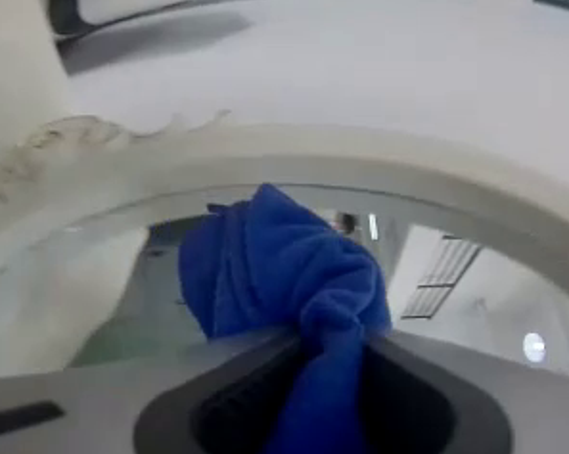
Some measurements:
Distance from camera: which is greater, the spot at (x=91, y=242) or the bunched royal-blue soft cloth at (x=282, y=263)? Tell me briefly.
The spot at (x=91, y=242) lies farther out.
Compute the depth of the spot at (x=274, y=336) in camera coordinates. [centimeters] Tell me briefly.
Looks like 10.5 cm.
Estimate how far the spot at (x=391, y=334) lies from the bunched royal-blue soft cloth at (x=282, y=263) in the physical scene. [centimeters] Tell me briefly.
They're about 4.9 cm apart.
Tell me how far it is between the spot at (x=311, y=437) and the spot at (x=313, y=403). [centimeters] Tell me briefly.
Roughly 1.2 cm in a straight line.
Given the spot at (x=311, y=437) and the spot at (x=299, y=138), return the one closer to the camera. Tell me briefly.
That's the spot at (x=311, y=437).
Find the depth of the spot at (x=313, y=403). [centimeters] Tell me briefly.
The camera is 9.2 cm from the spot at (x=313, y=403).
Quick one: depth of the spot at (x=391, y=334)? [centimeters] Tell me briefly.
It's 9.8 cm away.
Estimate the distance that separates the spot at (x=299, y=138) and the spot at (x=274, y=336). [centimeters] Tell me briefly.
The distance is about 17.3 cm.
